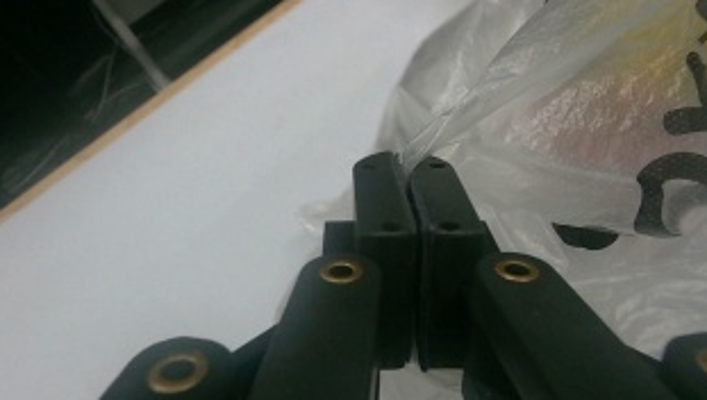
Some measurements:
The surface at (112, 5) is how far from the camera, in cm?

152.5 cm

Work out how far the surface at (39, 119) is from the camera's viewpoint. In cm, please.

169.0 cm

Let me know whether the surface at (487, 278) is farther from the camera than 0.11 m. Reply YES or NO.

NO

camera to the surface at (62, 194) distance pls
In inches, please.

14.7 in

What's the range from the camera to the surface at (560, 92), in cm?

13.2 cm

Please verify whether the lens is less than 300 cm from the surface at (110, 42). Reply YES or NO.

YES

